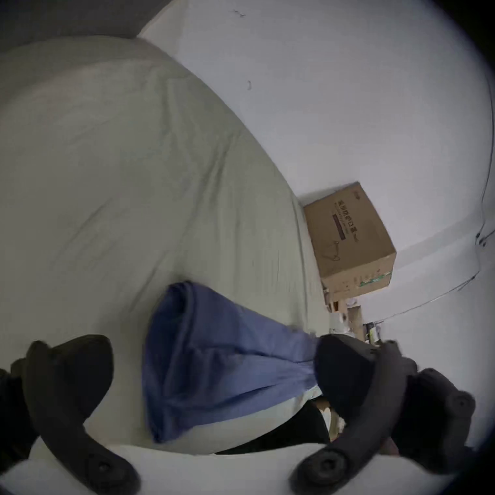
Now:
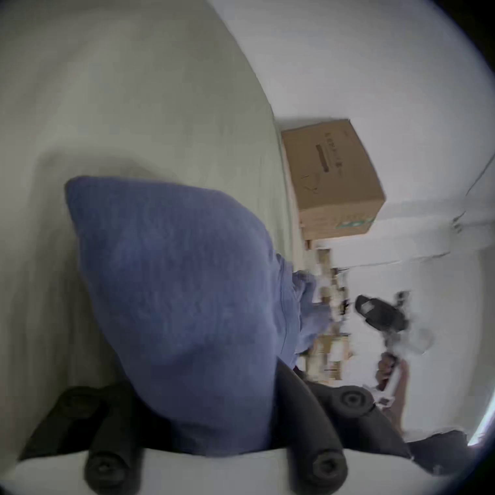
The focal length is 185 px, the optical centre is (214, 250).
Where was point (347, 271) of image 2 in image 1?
[381, 323]
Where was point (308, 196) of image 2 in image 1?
[330, 265]
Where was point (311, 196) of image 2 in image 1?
[332, 264]
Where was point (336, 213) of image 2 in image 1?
[355, 274]
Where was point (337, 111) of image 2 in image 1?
[347, 177]
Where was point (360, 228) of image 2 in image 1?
[381, 282]
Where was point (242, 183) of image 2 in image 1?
[267, 287]
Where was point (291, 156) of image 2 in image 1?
[313, 229]
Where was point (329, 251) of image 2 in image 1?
[359, 308]
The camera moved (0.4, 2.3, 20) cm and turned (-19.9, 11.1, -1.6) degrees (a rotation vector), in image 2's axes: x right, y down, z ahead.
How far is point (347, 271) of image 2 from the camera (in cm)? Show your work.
Match in image 1: (381, 323)
Lens distortion: too large to triangulate
Estimated depth ~ 262.1 cm
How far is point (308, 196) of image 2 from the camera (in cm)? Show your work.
Match in image 1: (330, 265)
Lens distortion: too large to triangulate
Estimated depth ~ 84.9 cm
